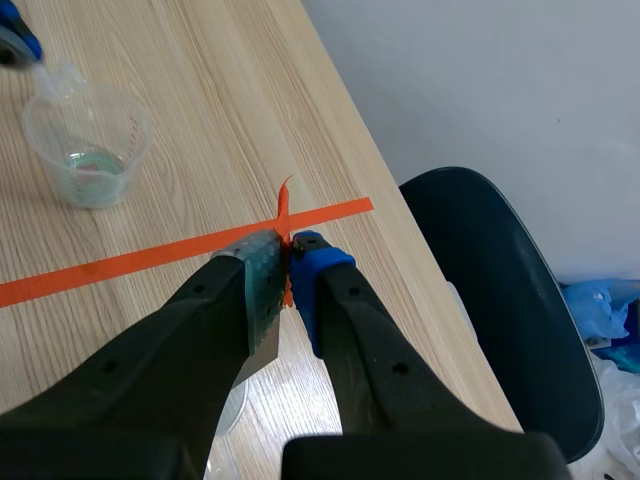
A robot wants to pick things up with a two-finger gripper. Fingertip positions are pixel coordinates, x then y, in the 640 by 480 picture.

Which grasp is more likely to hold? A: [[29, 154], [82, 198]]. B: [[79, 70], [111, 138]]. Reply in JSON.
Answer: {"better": "B", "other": "finger_hits_object"}

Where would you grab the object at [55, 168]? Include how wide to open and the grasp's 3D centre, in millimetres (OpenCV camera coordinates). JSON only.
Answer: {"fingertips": [[115, 154], [164, 173]], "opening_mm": 44, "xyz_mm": [-169, -67, 354]}

